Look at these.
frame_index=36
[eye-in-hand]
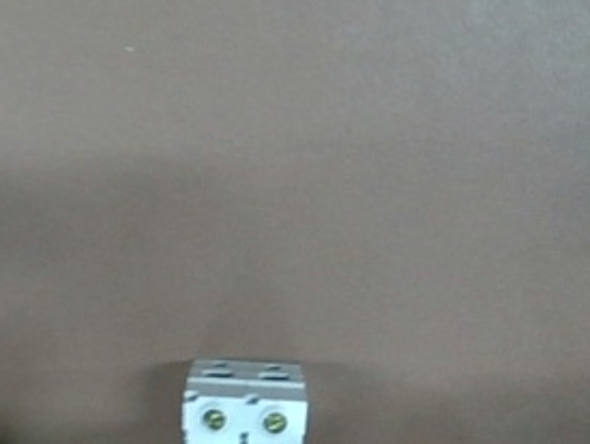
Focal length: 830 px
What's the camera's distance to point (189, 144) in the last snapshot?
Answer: 26.5 cm
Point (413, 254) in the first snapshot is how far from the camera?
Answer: 27.3 cm
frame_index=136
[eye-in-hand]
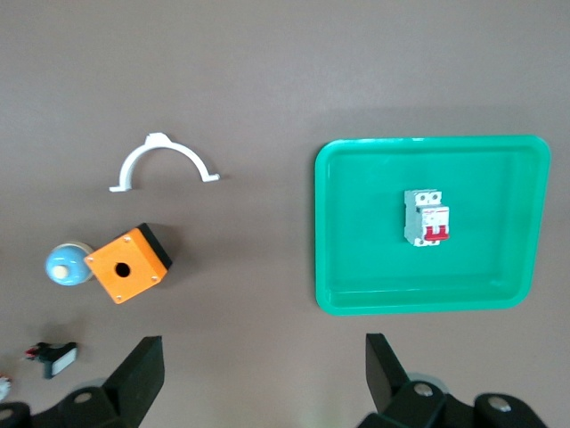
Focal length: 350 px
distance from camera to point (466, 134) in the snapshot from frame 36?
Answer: 26.8 cm
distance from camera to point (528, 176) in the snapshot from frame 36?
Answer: 27.0 cm
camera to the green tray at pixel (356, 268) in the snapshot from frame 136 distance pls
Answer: 53.7 cm
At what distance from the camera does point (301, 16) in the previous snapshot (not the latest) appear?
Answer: 26.1 cm
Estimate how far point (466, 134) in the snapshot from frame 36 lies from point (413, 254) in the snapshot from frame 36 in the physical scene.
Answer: 4.1 cm
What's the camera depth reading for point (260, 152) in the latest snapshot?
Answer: 49.2 cm
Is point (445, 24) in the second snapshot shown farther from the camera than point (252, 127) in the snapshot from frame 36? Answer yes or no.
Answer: yes
